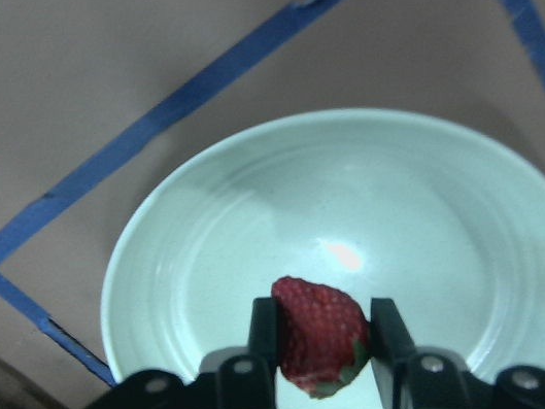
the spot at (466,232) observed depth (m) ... 0.194
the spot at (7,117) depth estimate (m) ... 0.182
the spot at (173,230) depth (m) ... 0.185
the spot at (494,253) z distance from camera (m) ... 0.196
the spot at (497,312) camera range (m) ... 0.208
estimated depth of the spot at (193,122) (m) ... 0.182
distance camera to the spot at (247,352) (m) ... 0.118
